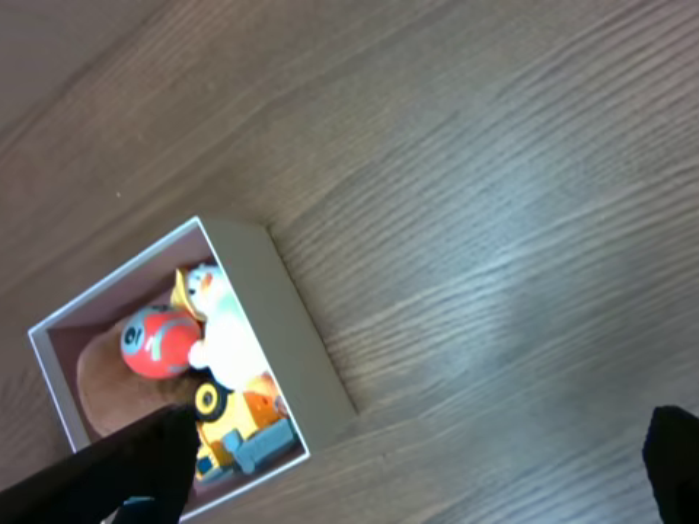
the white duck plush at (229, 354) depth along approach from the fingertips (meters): 0.229
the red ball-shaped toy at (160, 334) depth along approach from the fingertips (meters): 0.237
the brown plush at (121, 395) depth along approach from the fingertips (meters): 0.225
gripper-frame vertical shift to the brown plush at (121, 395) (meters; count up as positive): -0.185
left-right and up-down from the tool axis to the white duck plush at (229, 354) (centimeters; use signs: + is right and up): (-14.4, -14.7)
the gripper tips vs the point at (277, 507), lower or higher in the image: higher
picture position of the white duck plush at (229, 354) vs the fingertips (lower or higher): higher
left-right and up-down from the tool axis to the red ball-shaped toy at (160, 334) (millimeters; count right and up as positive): (-199, -134)
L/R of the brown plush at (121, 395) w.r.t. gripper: left
